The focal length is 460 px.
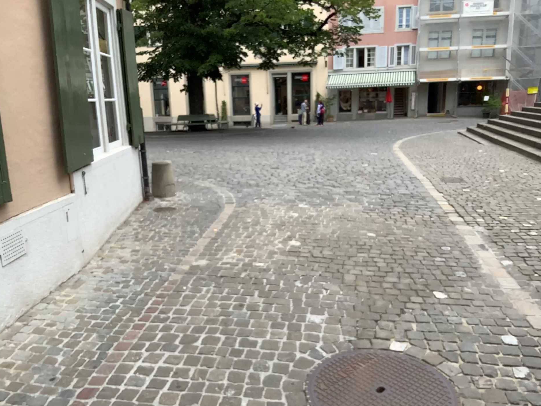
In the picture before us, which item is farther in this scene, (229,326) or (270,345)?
(229,326)

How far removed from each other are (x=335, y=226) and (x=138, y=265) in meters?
2.08

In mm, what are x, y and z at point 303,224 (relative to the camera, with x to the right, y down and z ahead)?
(349, 229, 4979)

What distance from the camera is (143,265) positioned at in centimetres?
388

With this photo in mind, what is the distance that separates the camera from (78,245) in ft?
12.6

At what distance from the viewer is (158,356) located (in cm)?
260

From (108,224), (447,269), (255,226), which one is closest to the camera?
(447,269)

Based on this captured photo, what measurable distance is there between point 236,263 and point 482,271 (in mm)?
1993

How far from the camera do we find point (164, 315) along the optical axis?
3.06m

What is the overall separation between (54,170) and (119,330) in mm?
1378

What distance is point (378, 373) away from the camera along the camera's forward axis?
94.5 inches

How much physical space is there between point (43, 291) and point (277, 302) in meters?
1.66

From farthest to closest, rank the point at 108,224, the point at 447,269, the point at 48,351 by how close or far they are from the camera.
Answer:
the point at 108,224
the point at 447,269
the point at 48,351

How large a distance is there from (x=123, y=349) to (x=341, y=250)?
221 centimetres

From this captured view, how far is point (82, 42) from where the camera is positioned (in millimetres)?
4490

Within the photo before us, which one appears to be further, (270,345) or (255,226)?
(255,226)

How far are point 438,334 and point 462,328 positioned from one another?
0.18 m

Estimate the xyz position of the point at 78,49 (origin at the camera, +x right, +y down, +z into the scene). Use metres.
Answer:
(-1.82, -1.45, 4.36)

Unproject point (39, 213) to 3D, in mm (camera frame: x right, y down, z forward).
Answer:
(-1618, 74, 3225)

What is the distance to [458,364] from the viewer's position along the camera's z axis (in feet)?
8.06

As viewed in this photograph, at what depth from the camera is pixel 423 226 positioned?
4.82 m

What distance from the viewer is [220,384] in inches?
92.2
